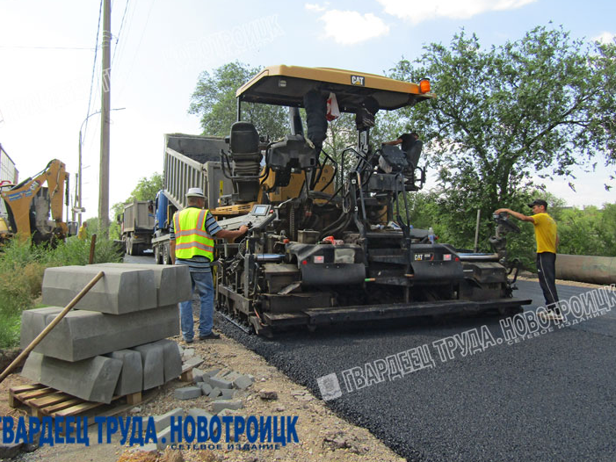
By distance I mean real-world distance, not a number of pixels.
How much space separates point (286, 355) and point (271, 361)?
0.42 ft

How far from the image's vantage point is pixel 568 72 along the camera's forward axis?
1278 cm

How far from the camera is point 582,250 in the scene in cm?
1379

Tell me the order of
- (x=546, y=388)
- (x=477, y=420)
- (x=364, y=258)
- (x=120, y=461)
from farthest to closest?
(x=364, y=258) > (x=546, y=388) > (x=477, y=420) > (x=120, y=461)

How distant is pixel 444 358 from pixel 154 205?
13877mm

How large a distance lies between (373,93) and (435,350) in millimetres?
3139

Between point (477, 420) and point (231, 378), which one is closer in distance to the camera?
point (477, 420)

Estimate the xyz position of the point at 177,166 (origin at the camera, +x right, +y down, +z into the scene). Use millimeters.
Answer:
(-2577, -1270, 9237)

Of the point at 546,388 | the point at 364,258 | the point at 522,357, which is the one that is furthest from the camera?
the point at 364,258

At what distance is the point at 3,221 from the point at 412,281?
9.88m

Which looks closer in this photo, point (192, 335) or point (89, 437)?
point (89, 437)

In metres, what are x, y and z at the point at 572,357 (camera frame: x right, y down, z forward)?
(2.22, 1.07, 4.05)

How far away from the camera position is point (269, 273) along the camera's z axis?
4.55 m

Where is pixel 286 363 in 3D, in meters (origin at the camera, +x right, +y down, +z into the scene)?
(-0.18, 1.06, 3.80)

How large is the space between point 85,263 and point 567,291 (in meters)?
9.01

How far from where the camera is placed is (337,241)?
16.6 feet

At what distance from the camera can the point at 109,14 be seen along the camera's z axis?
10574 millimetres

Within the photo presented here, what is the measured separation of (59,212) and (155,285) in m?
9.57

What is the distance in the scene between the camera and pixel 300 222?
546 centimetres

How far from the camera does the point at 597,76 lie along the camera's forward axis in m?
12.5

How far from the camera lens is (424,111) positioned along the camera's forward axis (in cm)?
1393

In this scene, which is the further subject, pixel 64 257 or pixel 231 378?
pixel 64 257

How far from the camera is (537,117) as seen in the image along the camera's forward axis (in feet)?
41.4
